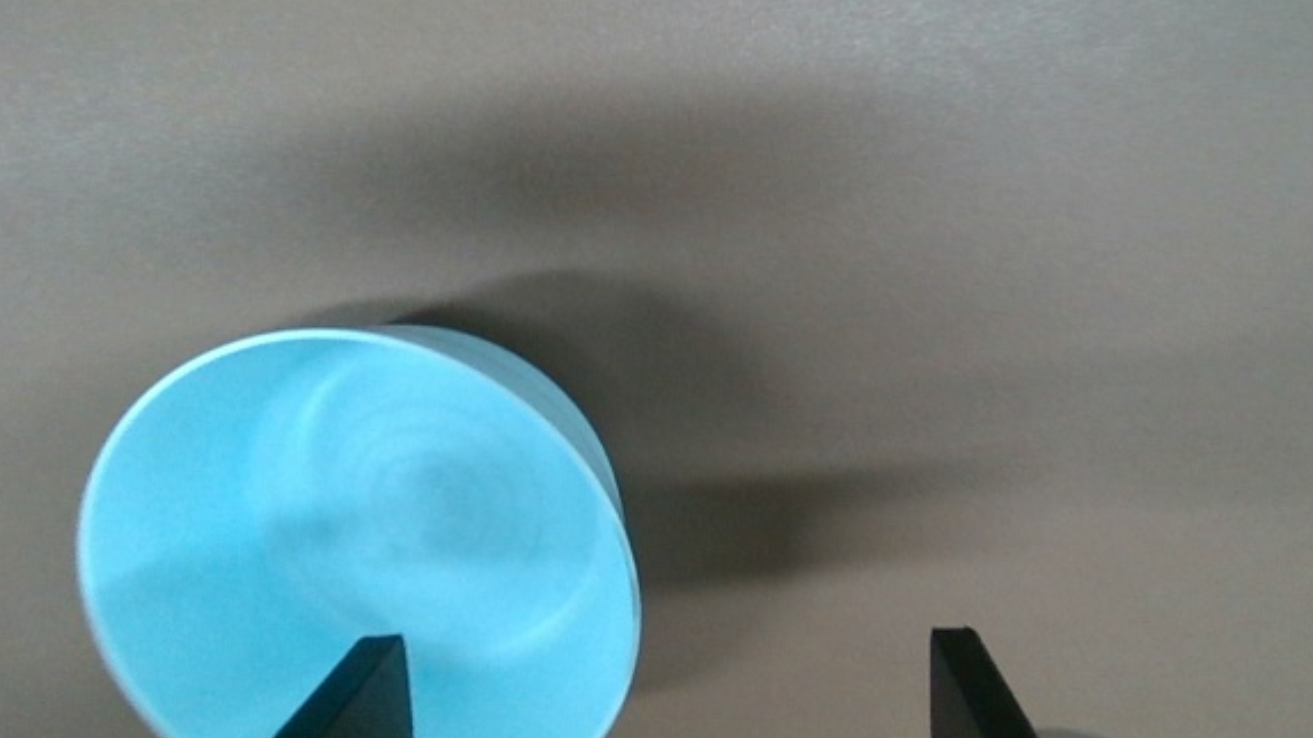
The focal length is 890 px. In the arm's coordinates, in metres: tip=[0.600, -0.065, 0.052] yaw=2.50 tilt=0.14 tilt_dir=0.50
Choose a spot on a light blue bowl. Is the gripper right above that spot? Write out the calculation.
Light blue bowl: pixel (315, 487)
Where the gripper would land: (698, 509)
Gap right in the picture ≈ -0.097 m
Gap up in the picture ≈ 0.006 m
Picture right, in the arm's axes = (cos(yaw), sin(yaw)) = (cos(2.50), sin(2.50)) = (-0.801, 0.598)
Picture up, in the arm's axes = (-sin(yaw), cos(yaw)) = (-0.598, -0.801)
Move = gap right × picture right + gap up × picture up = -0.097 × (-0.801, 0.598) + 0.006 × (-0.598, -0.801) = (0.074, -0.063) m
Goal = tip + move = (0.600, -0.065) + (0.074, -0.063) = (0.674, -0.128) m
Distance to move = √(0.074² + (-0.063)²) = 0.097 m
Lined up (within 0.02 m)? 0.097 ≥ 0.02, so no
